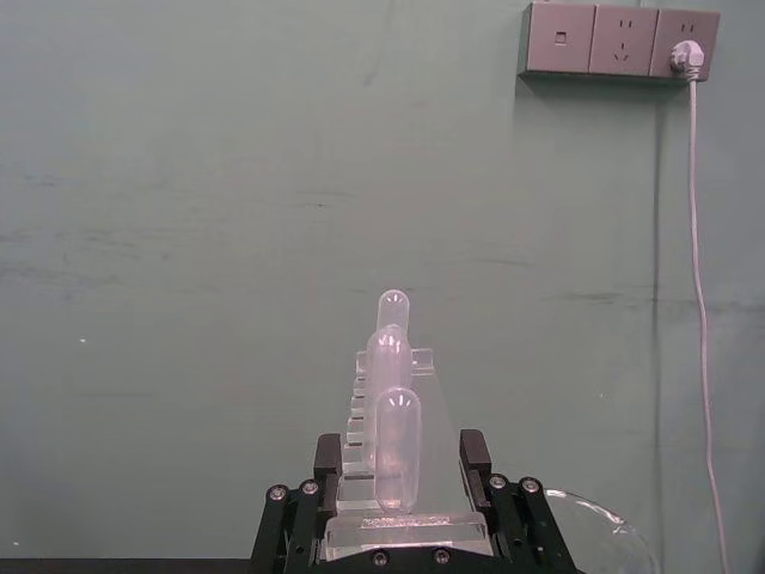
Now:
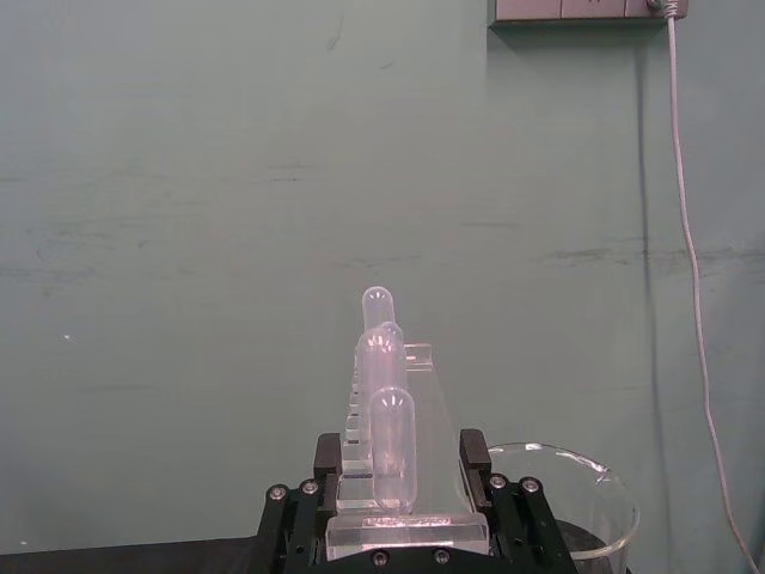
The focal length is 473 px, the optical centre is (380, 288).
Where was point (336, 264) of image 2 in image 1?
[353, 290]
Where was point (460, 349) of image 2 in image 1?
[468, 382]
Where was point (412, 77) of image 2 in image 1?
[442, 116]
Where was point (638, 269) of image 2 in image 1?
[647, 316]
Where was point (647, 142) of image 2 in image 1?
[662, 195]
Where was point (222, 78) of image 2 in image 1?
[260, 103]
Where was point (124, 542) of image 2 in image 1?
[117, 550]
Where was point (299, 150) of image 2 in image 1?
[327, 177]
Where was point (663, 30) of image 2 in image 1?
[685, 91]
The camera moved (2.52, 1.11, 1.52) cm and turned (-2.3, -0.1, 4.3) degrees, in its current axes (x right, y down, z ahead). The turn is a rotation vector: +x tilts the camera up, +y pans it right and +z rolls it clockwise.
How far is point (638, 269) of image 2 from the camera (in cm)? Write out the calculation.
In image 1: (647, 316)
Lens distortion: small
With the camera's turn undone = (647, 316) rotated by (2.3, 0.1, -4.3) degrees = (649, 277)
Parallax in x = 649 − 638 = 11 px
Pixels from centre = 649 − 380 = 269 px
Depth = (focal length × move right − pixels from centre × move ahead) ÷ parallax = (473 × 2.52 − 269 × 1.52) ÷ 11 = (1191.96 − 408.88) ÷ 11 = 783.08 ÷ 11 = 71.2 cm
